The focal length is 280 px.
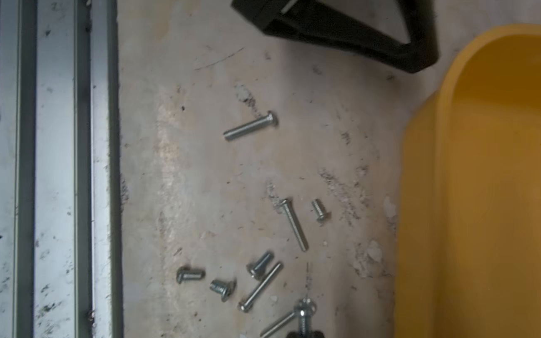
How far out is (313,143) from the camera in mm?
187

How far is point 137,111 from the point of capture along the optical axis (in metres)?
0.19

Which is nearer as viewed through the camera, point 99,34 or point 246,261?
point 246,261

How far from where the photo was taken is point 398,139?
0.19 m

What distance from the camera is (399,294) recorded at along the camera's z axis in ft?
0.53

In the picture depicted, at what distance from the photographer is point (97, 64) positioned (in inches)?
7.47

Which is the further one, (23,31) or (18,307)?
(23,31)

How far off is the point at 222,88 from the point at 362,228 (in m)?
0.12

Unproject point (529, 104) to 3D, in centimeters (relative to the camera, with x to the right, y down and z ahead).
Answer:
(17.1, -4.0, 17.6)

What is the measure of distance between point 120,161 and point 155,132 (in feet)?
0.09

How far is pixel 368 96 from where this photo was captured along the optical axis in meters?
0.19

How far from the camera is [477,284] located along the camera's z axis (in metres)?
0.17

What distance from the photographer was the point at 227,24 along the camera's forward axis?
0.20 meters

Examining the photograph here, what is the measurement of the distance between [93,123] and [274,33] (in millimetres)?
127

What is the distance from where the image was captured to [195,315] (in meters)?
0.17

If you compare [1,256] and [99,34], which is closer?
[1,256]

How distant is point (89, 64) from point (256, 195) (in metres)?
0.13

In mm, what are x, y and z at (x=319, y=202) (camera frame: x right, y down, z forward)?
(32, 20, 178)

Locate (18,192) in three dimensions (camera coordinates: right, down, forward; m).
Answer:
(-0.145, 0.013, 0.173)

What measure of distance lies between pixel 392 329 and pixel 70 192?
0.21 m

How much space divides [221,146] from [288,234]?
0.07 meters
